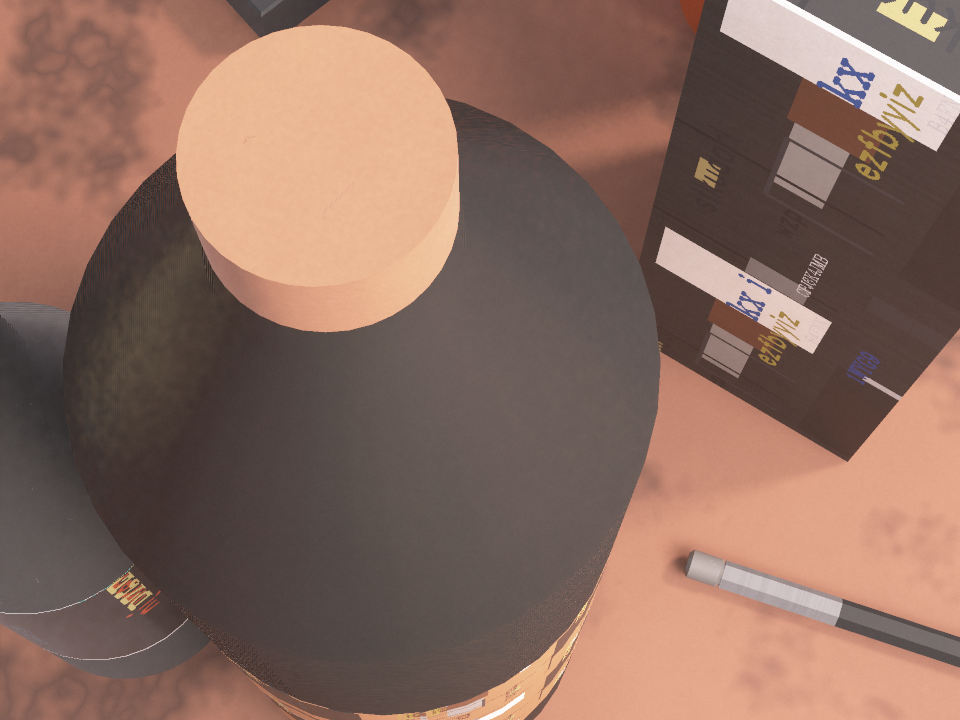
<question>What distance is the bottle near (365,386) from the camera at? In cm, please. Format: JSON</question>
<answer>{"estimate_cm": 21.9}</answer>
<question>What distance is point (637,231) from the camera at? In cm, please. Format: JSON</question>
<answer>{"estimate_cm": 52.4}</answer>
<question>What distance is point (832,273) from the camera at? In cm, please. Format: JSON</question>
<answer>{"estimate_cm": 40.0}</answer>
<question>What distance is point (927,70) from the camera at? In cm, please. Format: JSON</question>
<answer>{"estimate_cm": 31.0}</answer>
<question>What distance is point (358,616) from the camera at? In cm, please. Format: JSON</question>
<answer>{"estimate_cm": 25.1}</answer>
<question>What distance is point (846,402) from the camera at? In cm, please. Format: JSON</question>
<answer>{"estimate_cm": 46.4}</answer>
